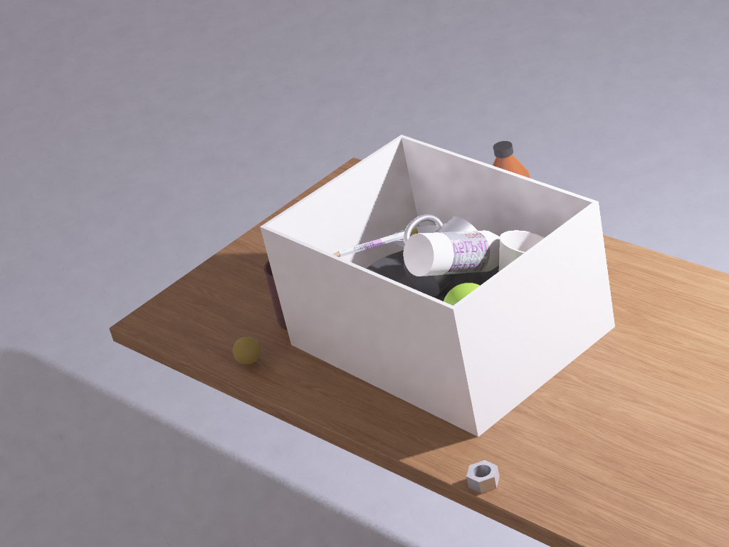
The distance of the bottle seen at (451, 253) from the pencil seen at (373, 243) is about 0.25 m.
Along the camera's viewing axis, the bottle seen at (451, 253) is 2.35 m out.
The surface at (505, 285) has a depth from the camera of 2.28 m.
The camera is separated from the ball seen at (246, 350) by 2.56 m.
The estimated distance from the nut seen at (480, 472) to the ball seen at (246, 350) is 0.47 m.
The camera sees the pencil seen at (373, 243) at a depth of 2.57 m.
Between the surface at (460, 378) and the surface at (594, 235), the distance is 0.29 m.
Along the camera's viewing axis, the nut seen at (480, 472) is 2.26 m out.
